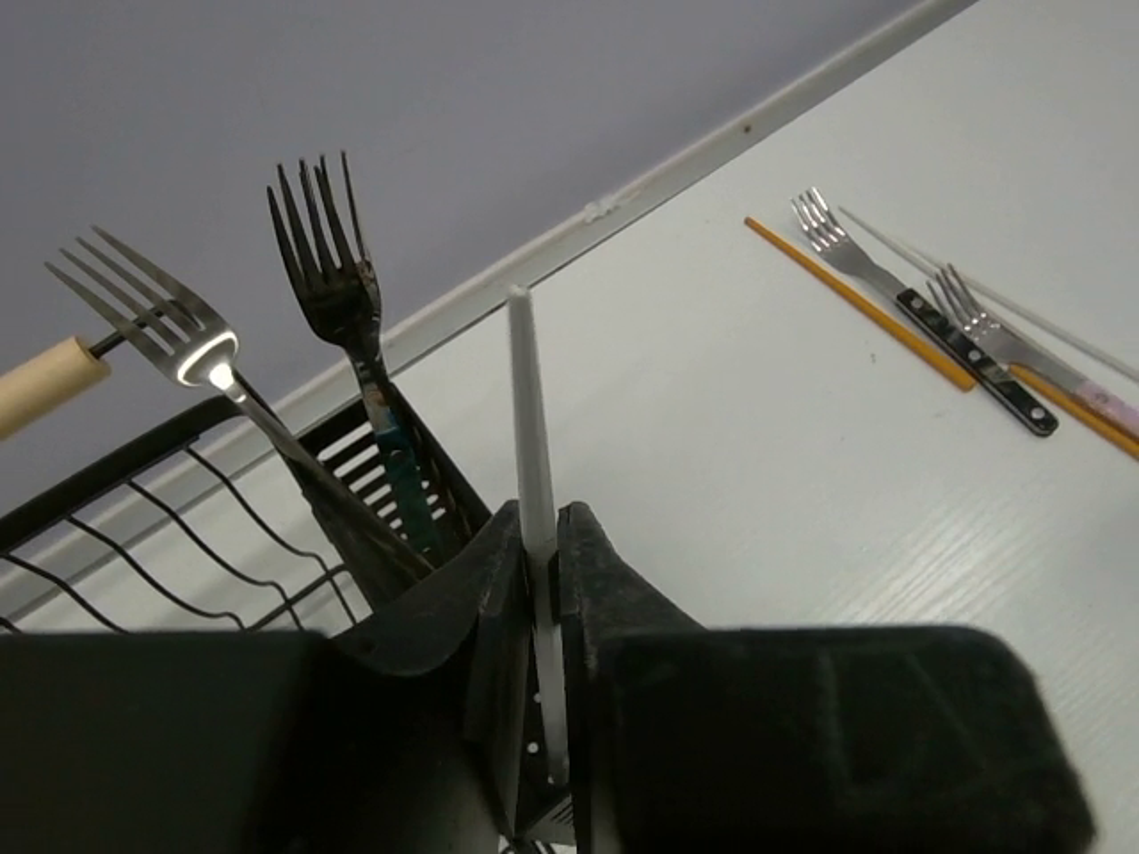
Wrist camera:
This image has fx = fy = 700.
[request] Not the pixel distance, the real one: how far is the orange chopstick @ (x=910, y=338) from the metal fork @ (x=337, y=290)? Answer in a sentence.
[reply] Going straight from the orange chopstick @ (x=910, y=338) to the metal fork @ (x=337, y=290) covers 33.2 cm.
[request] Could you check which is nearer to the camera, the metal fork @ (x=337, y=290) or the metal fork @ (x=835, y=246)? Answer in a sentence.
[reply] Between the metal fork @ (x=835, y=246) and the metal fork @ (x=337, y=290), the nearer to the camera turns out to be the metal fork @ (x=337, y=290).
